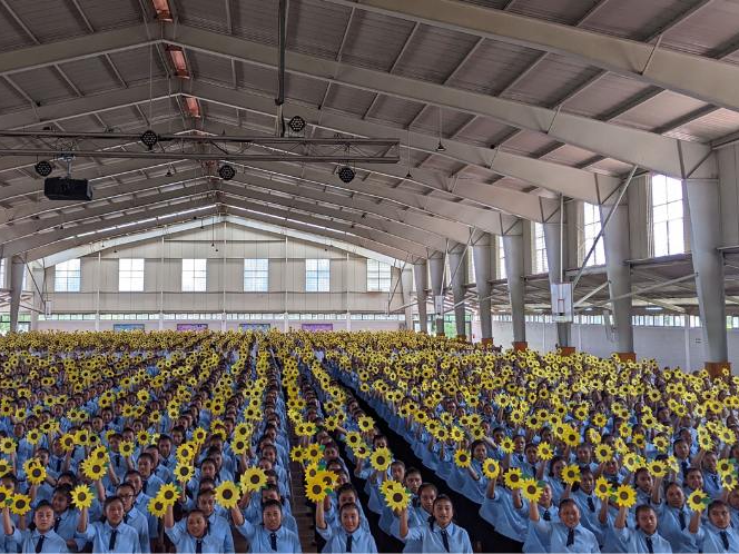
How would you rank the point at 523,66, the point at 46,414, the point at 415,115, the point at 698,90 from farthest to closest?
1. the point at 415,115
2. the point at 523,66
3. the point at 698,90
4. the point at 46,414

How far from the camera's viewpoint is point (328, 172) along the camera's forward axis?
107 feet

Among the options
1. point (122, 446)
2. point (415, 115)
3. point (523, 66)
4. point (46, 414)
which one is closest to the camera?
point (122, 446)

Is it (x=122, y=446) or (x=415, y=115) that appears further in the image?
(x=415, y=115)

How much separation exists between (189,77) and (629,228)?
17410 millimetres

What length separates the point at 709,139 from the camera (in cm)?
2002

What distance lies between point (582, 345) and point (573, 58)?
26643 mm

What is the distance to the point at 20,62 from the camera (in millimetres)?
16750

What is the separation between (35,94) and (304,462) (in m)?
16.4

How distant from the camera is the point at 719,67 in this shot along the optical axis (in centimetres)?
1366

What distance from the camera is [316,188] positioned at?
126 feet

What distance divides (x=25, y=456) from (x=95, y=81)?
545 inches

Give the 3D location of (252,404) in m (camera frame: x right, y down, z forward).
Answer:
(-2.21, 2.39, 12.36)

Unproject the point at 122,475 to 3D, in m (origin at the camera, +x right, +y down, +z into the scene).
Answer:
(-3.57, 2.87, 9.44)

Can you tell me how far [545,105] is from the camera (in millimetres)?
18250

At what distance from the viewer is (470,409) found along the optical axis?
596 inches

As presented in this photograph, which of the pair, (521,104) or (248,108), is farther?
(248,108)

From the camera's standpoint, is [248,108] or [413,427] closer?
[413,427]

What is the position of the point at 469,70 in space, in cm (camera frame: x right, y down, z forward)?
(257, -535, 1737)

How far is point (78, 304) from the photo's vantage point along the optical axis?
2285 inches

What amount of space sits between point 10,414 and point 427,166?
776 inches

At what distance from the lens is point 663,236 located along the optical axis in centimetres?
2444

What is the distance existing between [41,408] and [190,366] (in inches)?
394
